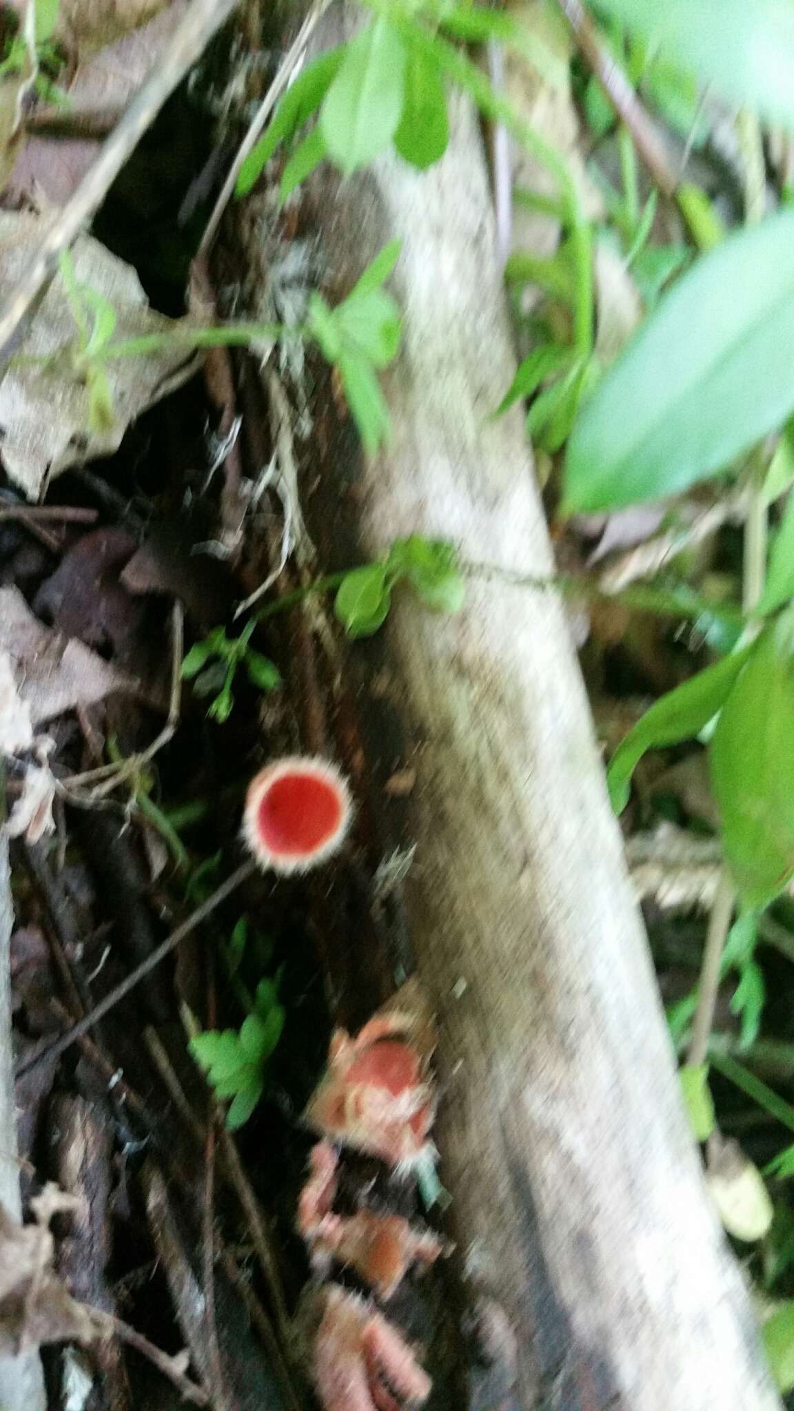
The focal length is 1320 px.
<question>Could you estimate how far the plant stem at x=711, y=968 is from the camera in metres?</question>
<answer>About 0.135 m</answer>
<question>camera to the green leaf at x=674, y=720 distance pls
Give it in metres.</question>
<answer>About 0.115 m</answer>
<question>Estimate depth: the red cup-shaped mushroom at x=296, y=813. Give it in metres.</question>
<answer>About 0.118 m</answer>
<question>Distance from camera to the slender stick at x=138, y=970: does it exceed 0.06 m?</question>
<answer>Yes</answer>
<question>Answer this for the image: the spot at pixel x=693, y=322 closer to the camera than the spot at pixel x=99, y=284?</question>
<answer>Yes</answer>
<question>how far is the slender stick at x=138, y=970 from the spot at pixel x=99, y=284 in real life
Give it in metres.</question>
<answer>About 0.064 m</answer>
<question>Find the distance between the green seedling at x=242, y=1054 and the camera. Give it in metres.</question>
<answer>About 0.119 m</answer>
